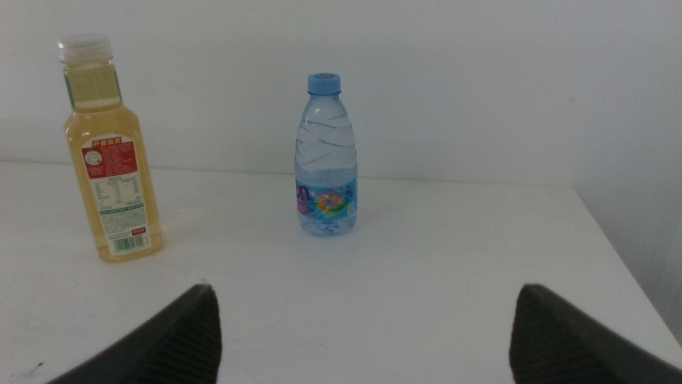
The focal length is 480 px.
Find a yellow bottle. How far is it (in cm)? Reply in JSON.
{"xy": [110, 160], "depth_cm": 42.1}
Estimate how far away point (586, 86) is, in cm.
56.2
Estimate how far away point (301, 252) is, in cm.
48.5
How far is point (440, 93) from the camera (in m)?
0.586
